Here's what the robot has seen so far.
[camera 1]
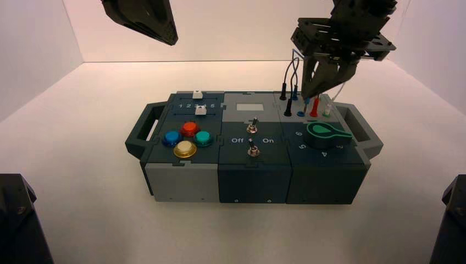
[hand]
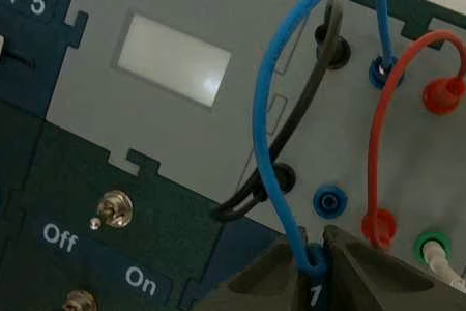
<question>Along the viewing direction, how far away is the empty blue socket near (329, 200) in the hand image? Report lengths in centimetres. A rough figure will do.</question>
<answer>18</answer>
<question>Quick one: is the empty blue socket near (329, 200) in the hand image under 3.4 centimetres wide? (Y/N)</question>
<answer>Y</answer>
